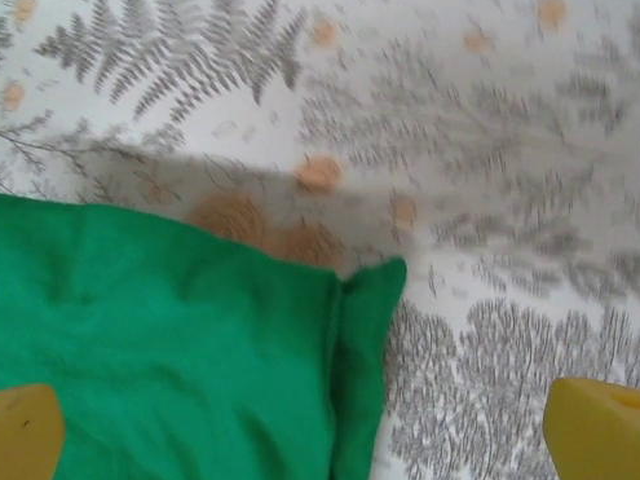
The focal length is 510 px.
Q: Which object lies further away from the lens, the spot at pixel (144, 21) or the spot at pixel (591, 344)?
[A] the spot at pixel (591, 344)
[B] the spot at pixel (144, 21)
A: B
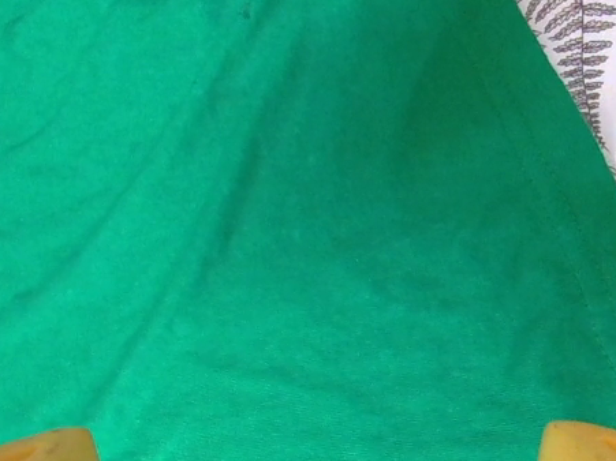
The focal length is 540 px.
Q: Which object lies further away from the lens, the spot at pixel (537, 75) or the spot at pixel (338, 33)?
[A] the spot at pixel (537, 75)
[B] the spot at pixel (338, 33)
A: B
